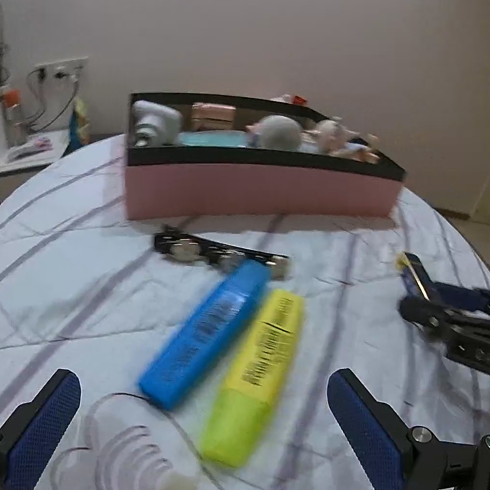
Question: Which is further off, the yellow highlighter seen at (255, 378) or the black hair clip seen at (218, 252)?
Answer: The black hair clip.

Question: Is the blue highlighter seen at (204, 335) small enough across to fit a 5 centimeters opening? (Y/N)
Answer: Y.

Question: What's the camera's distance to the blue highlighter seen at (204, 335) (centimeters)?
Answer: 14.2 centimeters.

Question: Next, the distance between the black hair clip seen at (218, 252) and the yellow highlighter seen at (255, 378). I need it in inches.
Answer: 3.5 inches.

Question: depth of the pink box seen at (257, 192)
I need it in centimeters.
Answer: 23.2 centimeters.

